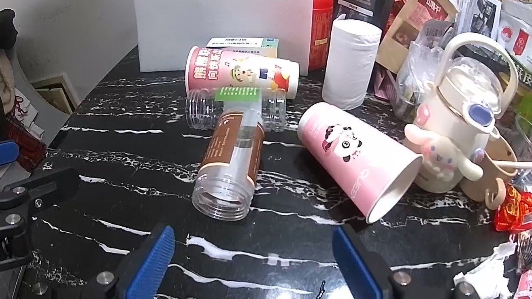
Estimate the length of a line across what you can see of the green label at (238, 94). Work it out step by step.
Physical size ≈ 5.8 cm
Endpoints: (215, 93), (260, 95)
Apparent size = √((260 - 215)² + (95 - 93)²) = 45 px
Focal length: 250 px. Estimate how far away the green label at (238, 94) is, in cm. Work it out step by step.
Distance = focal length · physical size / apparent size = 250 · 5.8 / 45 = 32.2 cm
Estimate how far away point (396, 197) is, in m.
0.257
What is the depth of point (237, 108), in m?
0.299
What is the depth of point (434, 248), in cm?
22.1
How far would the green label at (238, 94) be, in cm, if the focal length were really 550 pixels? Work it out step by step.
Distance = focal length · physical size / apparent size = 550 · 5.8 / 45 = 70.9 cm
